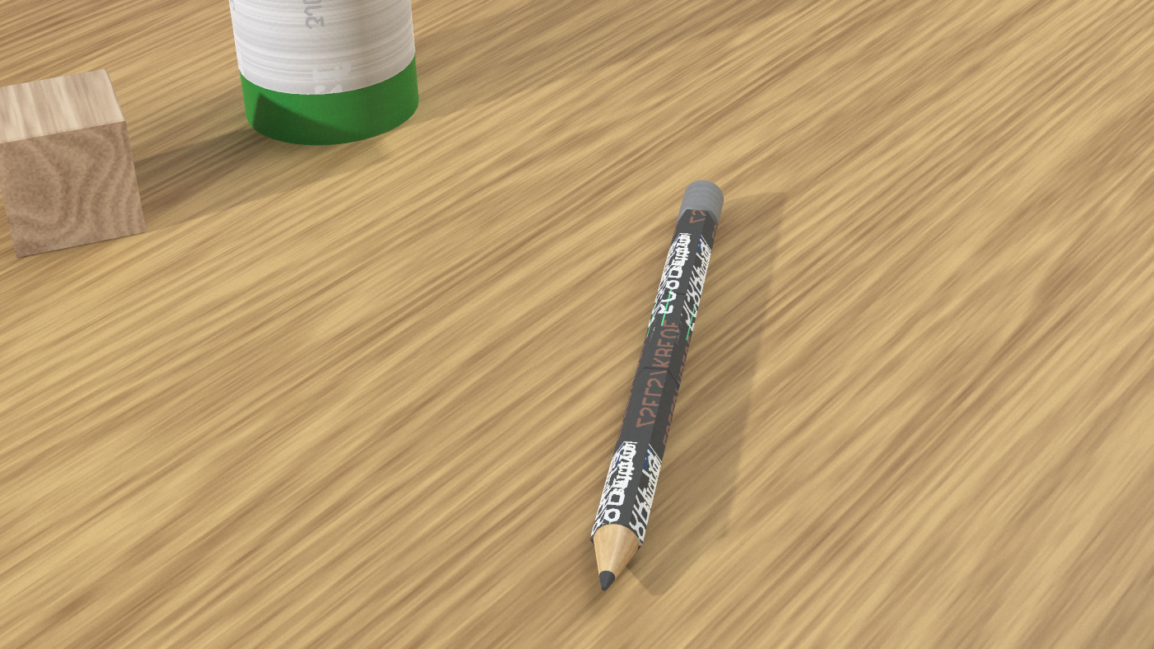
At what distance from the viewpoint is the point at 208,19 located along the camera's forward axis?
22.03 inches

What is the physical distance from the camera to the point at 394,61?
1.587ft

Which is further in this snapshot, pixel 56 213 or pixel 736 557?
pixel 56 213

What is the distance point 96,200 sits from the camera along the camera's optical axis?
1.441ft

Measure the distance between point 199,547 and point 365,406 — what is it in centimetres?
5.3

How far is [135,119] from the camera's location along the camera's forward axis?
1.649ft

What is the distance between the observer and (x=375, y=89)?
1.582 ft

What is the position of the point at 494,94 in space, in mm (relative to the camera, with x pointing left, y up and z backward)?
(23, 64, -509)

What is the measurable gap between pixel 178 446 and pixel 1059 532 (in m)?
0.176

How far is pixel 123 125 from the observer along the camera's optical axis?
1.417ft

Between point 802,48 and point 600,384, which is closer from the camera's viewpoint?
point 600,384

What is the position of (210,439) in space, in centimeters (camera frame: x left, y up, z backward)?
(7.6, -2.4, -37.5)

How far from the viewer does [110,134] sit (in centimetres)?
43.2

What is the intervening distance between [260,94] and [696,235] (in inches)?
5.31

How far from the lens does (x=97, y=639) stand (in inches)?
12.80

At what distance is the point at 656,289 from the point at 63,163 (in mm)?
144

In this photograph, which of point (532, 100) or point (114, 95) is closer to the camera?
point (114, 95)

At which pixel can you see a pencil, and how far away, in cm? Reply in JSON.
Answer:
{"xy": [655, 385], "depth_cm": 37.0}
